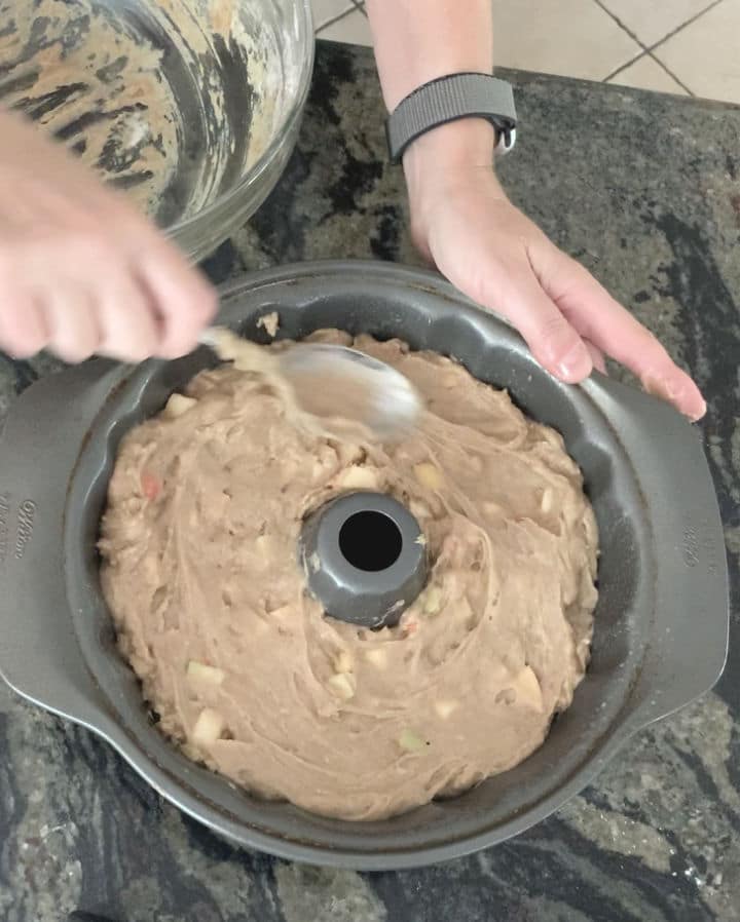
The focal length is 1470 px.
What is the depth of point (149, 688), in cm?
61.1
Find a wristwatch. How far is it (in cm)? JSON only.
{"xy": [453, 109], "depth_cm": 68.4}
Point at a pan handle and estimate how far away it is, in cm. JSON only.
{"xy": [673, 550], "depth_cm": 63.1}
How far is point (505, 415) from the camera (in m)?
0.672
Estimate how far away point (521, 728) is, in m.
0.627
